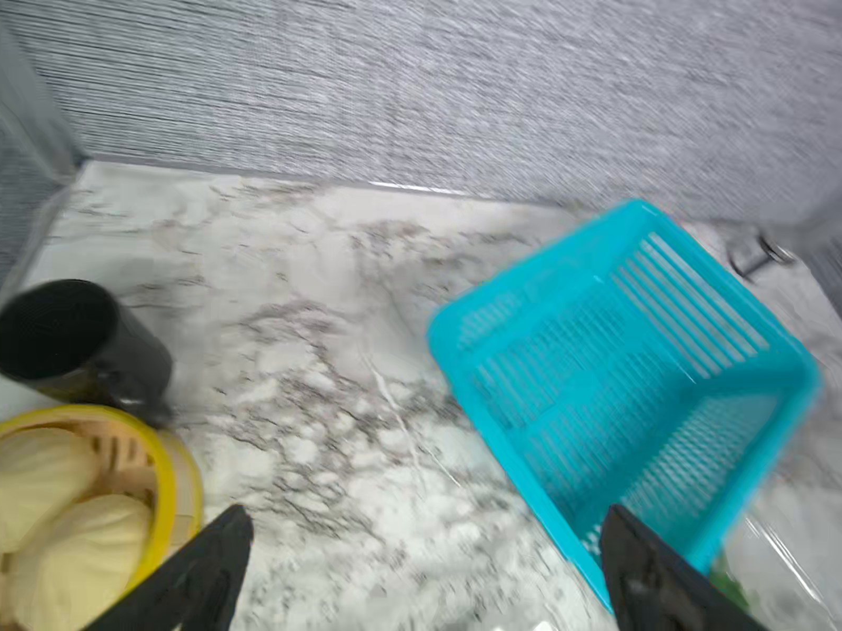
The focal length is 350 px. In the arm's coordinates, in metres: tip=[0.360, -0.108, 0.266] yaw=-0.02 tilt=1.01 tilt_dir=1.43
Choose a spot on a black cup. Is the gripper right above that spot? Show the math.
Black cup: pixel (67, 343)
Going straight down, the gripper lands at: (358, 532)
Error right in the picture: about -0.254 m
Error up in the picture: about 0.127 m
Picture right, in the arm's axes = (cos(yaw), sin(yaw)) = (cos(-0.02), sin(-0.02)) = (1.000, -0.020)
Picture up, in the arm's axes = (-sin(yaw), cos(yaw)) = (0.020, 1.000)
Move = error right * picture right + error up * picture up = -0.254 * (1.000, -0.020) + 0.127 * (0.020, 1.000) = (-0.251, 0.132) m
New position = tip + move = (0.360, -0.108) + (-0.251, 0.132) = (0.109, 0.024) m
Length of the move = sqrt((-0.251)^2 + 0.132^2) = 0.284 m
Lined up (within 0.02 m)? 0.284 >= 0.02, so no
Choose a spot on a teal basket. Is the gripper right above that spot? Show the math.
Teal basket: pixel (635, 384)
Going straight down, the gripper lands at: (358, 532)
Error right in the picture: about 0.324 m
Error up in the picture: about 0.149 m
Picture right, in the arm's axes = (cos(yaw), sin(yaw)) = (cos(-0.02), sin(-0.02)) = (1.000, -0.020)
Picture up, in the arm's axes = (-sin(yaw), cos(yaw)) = (0.020, 1.000)
Move = error right * picture right + error up * picture up = 0.324 * (1.000, -0.020) + 0.149 * (0.020, 1.000) = (0.327, 0.143) m
New position = tip + move = (0.360, -0.108) + (0.327, 0.143) = (0.687, 0.035) m
Length of the move = sqrt(0.327^2 + 0.143^2) = 0.357 m
Lined up (within 0.02 m)? 0.357 >= 0.02, so no
